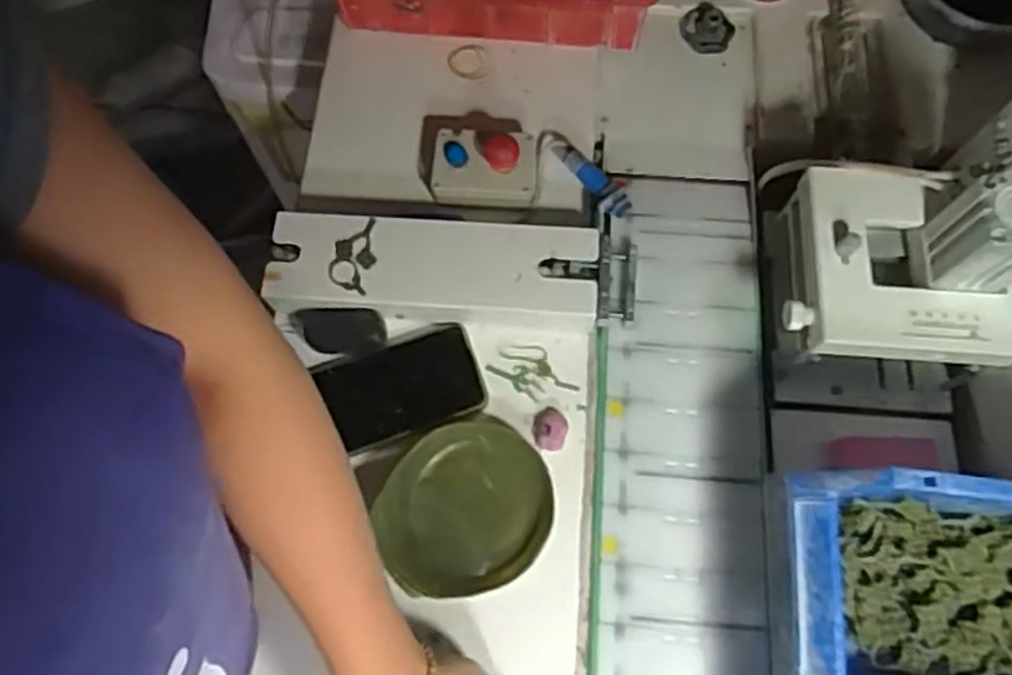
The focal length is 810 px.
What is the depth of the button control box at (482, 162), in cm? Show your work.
Edge pixels: (429, 166), (537, 166)
True size ~ 9.1 cm
Apparent size = 537 - 429 = 108 px
Depth = focal length * true size / apparent size = 810 * 9.1 / 108 = 68.2 cm
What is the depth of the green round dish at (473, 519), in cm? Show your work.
Edge pixels: (369, 508), (554, 507)
True size ~ 13.3 cm
Apparent size = sqrt((554 - 369)**2 + (508 - 507)**2) = 185 px
Depth = focal length * true size / apparent size = 810 * 13.3 / 185 = 58.2 cm
